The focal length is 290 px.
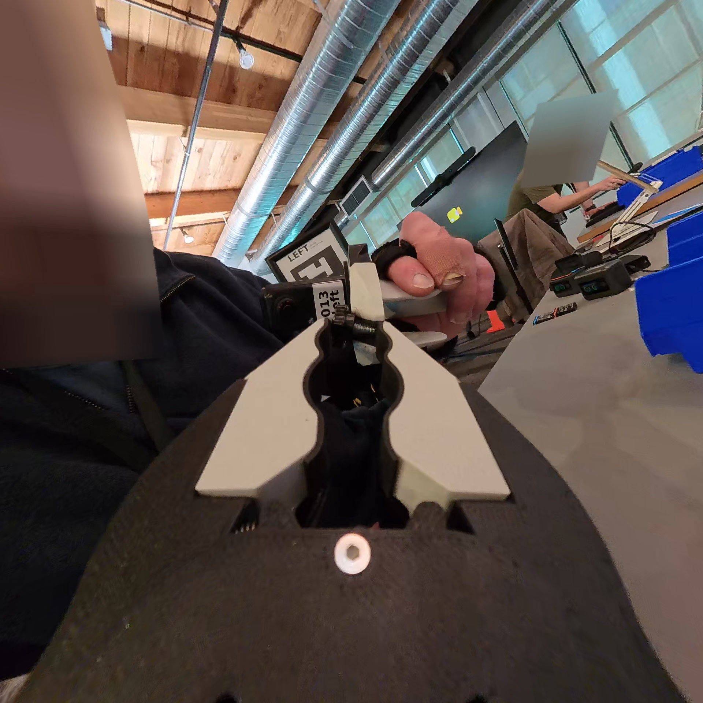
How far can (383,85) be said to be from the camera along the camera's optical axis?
2.88 metres

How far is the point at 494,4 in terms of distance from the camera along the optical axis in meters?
3.36

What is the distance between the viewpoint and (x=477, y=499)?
0.06 m

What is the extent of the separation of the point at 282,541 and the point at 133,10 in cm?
334.1

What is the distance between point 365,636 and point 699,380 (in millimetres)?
367

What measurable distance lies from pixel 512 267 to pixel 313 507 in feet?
5.93

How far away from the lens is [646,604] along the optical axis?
5.63 inches

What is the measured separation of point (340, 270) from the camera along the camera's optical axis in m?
0.92

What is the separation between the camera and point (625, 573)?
158mm

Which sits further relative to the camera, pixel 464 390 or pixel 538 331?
pixel 538 331

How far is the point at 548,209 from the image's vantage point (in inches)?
75.23

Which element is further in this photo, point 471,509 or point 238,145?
point 238,145

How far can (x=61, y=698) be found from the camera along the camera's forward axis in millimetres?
37

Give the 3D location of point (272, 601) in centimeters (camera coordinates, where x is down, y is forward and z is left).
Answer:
(3.7, 4.4, 1.2)

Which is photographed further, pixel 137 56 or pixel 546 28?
pixel 546 28

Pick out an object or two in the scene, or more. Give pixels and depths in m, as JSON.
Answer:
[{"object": "grey table", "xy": [571, 437], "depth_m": 0.274}, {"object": "screw", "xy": [361, 327], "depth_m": 0.142}]

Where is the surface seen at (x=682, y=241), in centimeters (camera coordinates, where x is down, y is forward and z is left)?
(-13.3, 35.7, -40.1)

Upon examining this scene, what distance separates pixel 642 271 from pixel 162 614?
88.5 centimetres
